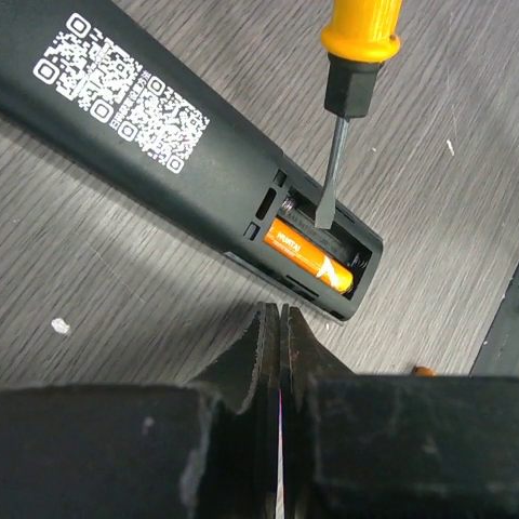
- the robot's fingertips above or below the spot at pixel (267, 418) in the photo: above
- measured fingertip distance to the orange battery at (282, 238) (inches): 1.1
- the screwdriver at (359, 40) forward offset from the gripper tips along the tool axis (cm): 1.8
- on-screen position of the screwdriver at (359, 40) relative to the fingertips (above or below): above
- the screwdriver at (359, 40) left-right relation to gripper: right
